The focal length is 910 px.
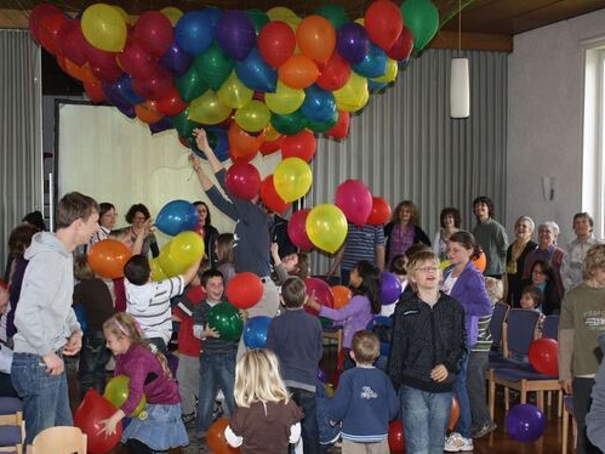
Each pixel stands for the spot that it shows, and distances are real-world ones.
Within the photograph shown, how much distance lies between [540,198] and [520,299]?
2.86 m

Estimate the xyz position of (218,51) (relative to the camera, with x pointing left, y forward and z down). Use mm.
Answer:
(529, 5729, -1107)

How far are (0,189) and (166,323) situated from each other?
4.68 meters

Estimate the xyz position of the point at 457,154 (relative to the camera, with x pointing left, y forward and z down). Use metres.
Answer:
(-1.87, 11.08, -0.87)

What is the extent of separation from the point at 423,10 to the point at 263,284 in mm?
2062

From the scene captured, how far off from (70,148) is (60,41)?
11.8ft

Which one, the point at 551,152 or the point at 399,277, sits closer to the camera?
the point at 399,277

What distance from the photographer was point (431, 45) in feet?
35.4

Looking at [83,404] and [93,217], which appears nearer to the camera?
[93,217]

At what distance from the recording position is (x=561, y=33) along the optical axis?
1009 centimetres

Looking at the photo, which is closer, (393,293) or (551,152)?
(393,293)

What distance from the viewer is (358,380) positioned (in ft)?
15.3

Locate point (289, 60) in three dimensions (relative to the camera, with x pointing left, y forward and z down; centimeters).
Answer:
(8, 571, -105)

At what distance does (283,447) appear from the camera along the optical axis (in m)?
3.86

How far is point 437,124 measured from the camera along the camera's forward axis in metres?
11.0

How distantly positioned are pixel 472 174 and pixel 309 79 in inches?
227

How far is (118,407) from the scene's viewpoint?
15.4ft

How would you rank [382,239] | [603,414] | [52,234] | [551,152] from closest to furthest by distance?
[603,414], [52,234], [382,239], [551,152]

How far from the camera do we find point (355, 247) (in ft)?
27.7

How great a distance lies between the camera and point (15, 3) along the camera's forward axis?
9038mm

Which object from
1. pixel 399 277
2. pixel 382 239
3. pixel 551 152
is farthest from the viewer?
pixel 551 152

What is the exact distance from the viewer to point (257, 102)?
6165 millimetres

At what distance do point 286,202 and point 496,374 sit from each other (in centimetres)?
190
